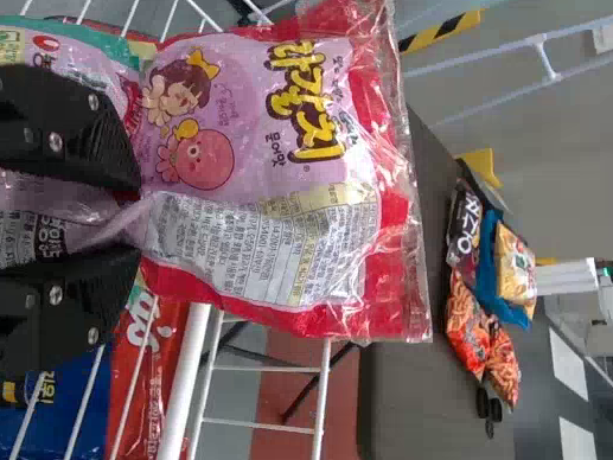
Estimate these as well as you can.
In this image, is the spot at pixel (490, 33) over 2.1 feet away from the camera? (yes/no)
Yes.
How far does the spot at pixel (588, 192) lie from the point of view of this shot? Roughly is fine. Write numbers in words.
Five feet.
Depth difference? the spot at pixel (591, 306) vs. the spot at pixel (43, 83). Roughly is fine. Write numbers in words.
Seventeen feet.
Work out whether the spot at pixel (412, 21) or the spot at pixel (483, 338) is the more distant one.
The spot at pixel (412, 21).
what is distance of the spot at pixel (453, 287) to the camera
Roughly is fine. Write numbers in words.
Three feet.
